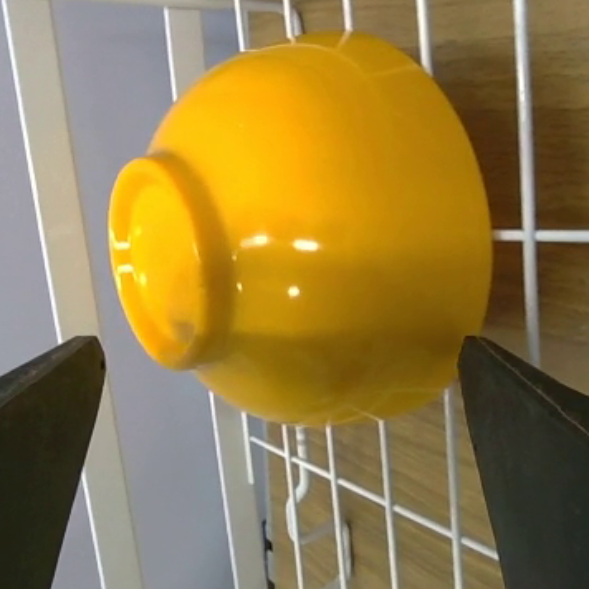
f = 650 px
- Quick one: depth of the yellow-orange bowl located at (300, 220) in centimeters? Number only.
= 13.7
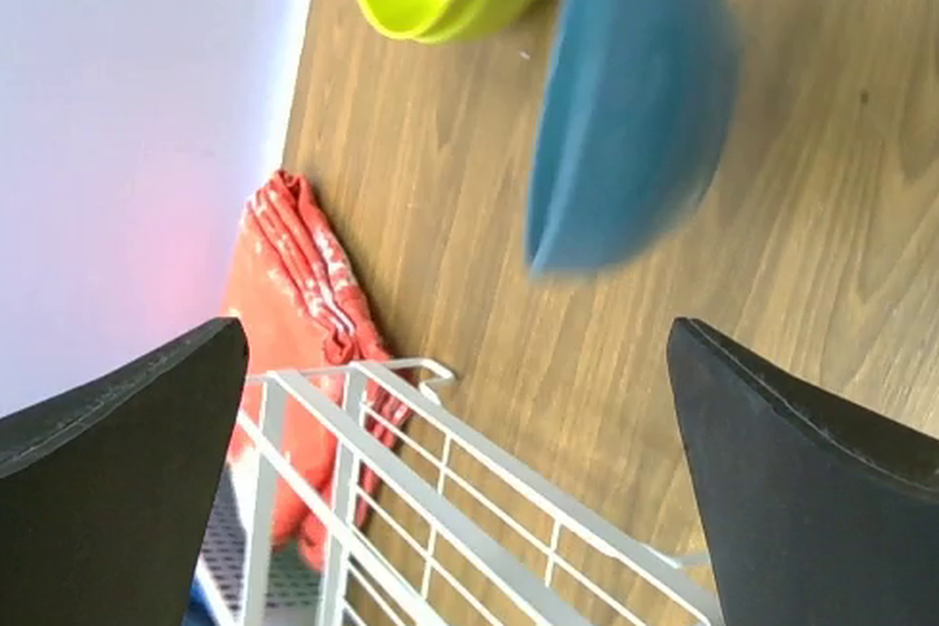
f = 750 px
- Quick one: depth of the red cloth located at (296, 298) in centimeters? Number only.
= 53.9
